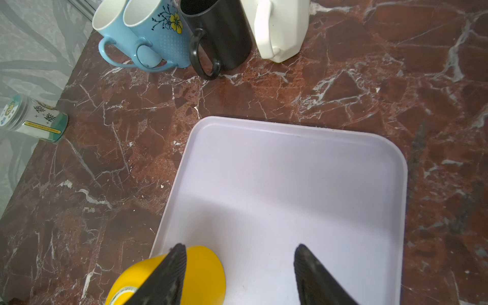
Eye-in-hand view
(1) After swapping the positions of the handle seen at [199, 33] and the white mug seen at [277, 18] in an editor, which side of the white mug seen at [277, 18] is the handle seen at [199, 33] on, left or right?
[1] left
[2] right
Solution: [2] right
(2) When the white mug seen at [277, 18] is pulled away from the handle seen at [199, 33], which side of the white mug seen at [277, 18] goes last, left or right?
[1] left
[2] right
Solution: [1] left
